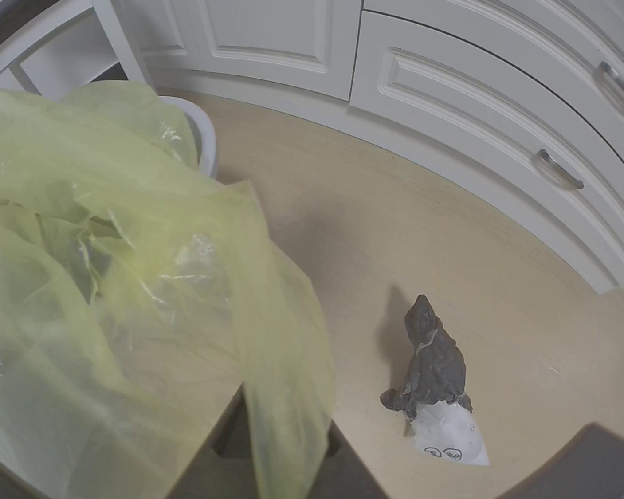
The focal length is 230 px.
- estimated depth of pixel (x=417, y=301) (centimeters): 26
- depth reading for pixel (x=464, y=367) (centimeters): 22
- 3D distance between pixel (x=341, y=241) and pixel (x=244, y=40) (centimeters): 47
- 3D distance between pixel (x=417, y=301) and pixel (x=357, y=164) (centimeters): 30
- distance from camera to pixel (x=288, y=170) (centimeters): 44
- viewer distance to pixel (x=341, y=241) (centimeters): 38
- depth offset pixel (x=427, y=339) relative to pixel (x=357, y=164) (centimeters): -22
